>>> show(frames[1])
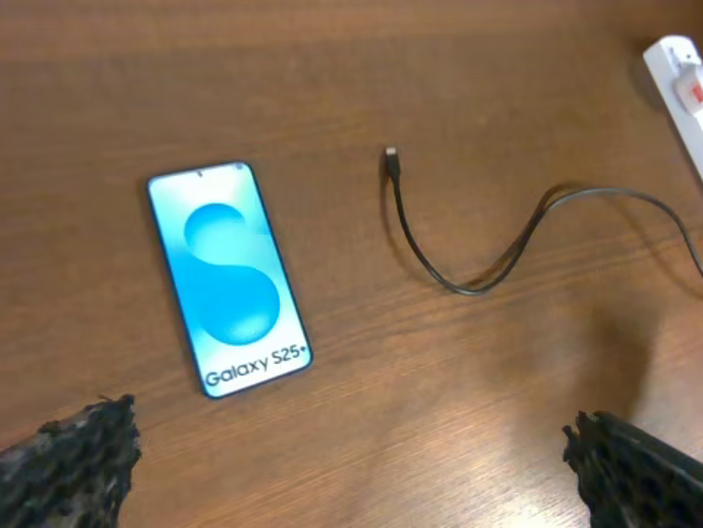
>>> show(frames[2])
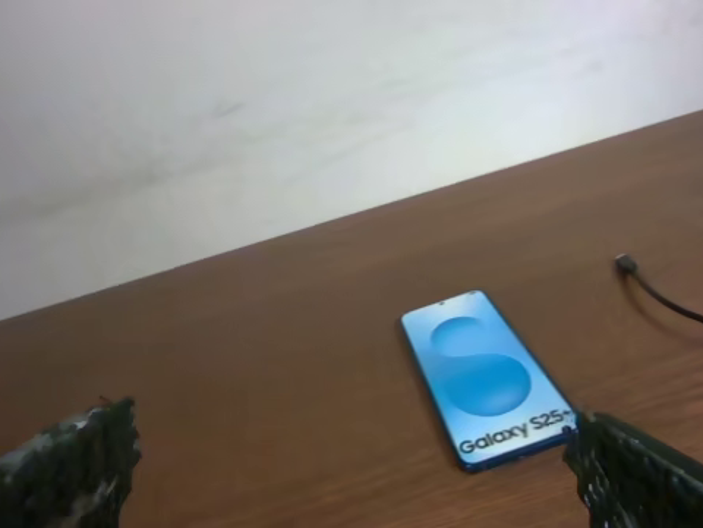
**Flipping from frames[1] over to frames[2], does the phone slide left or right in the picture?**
Right

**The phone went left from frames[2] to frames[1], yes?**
Yes

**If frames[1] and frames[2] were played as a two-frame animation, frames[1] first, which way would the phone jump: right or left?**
Right

